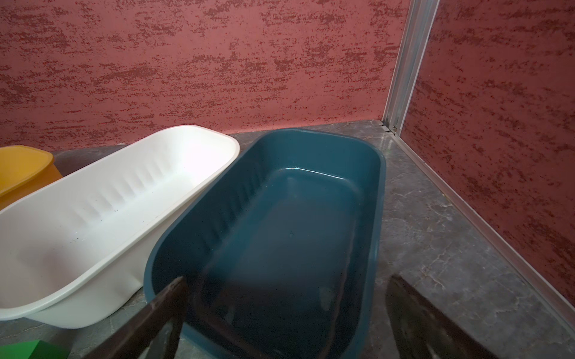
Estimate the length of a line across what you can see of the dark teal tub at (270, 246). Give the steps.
Real size ≈ 16.7 cm
Edge pixels: (164, 233), (376, 255)
Size in the image = √((376 − 164)² + (255 − 233)²) = 213 px
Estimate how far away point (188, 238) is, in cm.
18.6
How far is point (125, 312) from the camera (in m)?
0.188
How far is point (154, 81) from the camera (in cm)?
39.6
